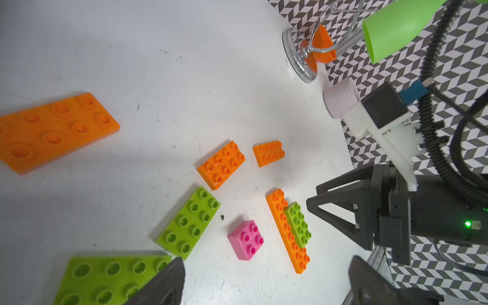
1. The lime plate near (105, 277) closer than 7 centimeters to the fingertips? True or false?
False.
